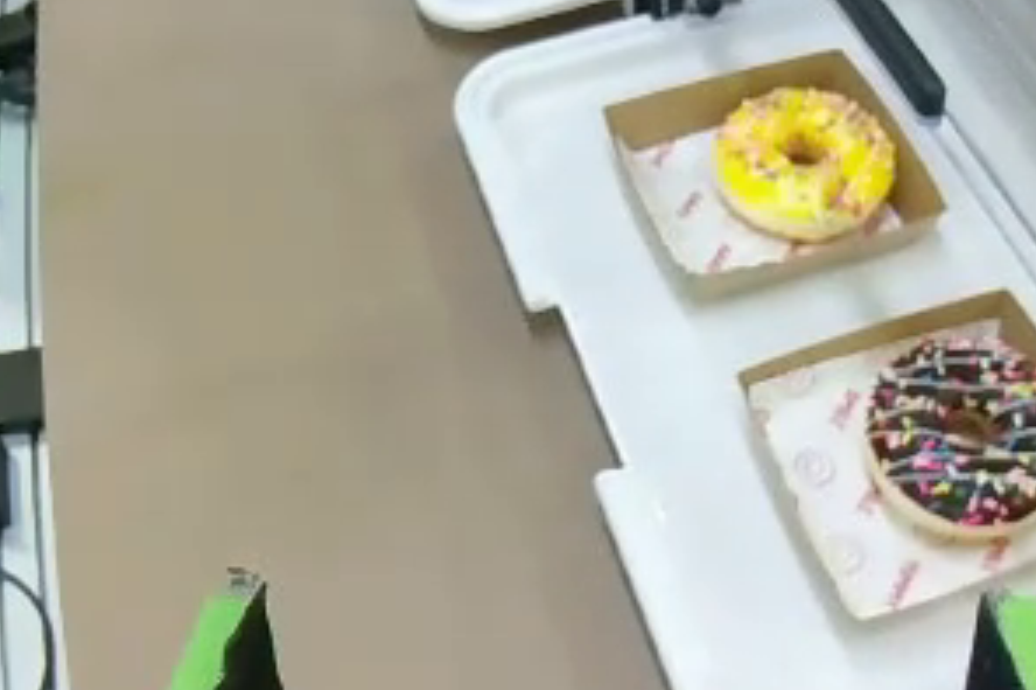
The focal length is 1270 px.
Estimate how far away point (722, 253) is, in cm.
63.1
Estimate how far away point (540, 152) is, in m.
0.688
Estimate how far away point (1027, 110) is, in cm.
46.1
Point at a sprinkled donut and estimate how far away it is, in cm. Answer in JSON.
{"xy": [971, 429], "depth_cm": 52.6}
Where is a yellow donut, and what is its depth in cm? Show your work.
Position in the image: (810, 159)
Endpoints: (719, 164), (894, 164)
Size in the image = 894 − 719 = 175 px
Actual size ≈ 9.0 cm
Depth = focal length × actual size / size in the image = 1270 × 9.0 / 175 = 65.3 cm
